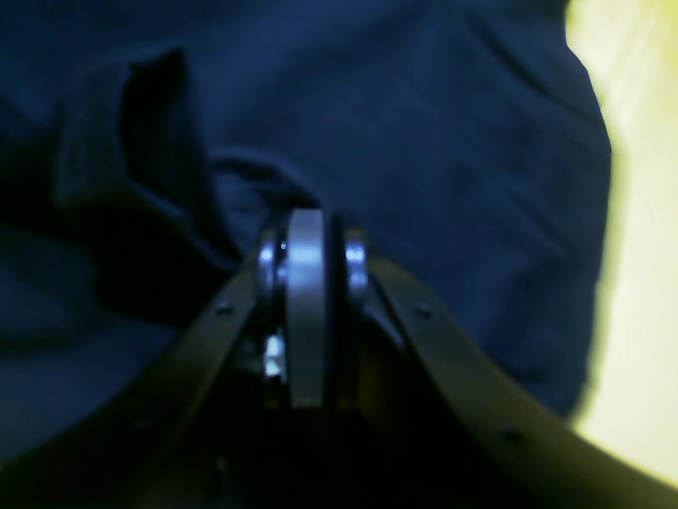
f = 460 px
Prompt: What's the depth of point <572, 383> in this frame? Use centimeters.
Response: 31.3 cm.

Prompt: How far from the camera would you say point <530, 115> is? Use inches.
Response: 12.7 in.

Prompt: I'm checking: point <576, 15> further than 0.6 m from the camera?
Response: No.

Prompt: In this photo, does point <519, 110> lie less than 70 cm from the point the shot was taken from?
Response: Yes.

